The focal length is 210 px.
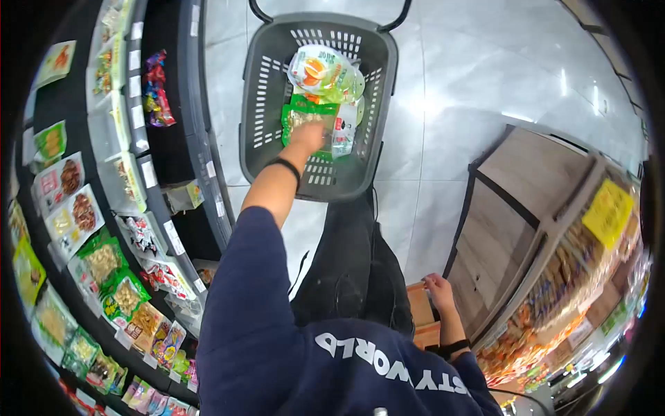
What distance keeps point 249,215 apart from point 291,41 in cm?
58.0

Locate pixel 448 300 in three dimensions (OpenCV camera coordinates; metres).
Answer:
(0.259, 0.209, 0.399)

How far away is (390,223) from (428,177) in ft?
1.146

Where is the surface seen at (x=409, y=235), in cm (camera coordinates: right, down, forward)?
(47.0, 16.9, 124.5)

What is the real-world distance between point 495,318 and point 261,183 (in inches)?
40.27

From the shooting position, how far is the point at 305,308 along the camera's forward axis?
1.388 feet

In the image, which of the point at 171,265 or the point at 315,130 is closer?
the point at 315,130

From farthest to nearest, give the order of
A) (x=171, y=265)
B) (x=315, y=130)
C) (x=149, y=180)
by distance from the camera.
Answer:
1. (x=171, y=265)
2. (x=149, y=180)
3. (x=315, y=130)

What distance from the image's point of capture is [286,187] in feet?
1.091

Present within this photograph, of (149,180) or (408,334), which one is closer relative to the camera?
(408,334)

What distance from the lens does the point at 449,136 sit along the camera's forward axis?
36.24 inches

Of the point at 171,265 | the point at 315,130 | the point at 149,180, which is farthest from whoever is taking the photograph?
the point at 171,265

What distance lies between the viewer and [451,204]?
1.123 metres

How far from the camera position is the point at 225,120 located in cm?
95.9

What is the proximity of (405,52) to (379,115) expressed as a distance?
0.575m

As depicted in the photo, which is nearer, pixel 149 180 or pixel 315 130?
pixel 315 130

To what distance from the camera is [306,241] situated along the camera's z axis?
1.323 m

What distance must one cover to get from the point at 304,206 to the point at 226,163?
51.9cm

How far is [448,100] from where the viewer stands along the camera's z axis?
83.4cm

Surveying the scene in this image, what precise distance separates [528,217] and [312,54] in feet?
3.148

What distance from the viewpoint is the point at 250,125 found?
54.1 centimetres

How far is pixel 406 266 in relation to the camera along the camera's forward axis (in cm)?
138.0

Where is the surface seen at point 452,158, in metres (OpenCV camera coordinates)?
(0.625, -0.265, 0.975)
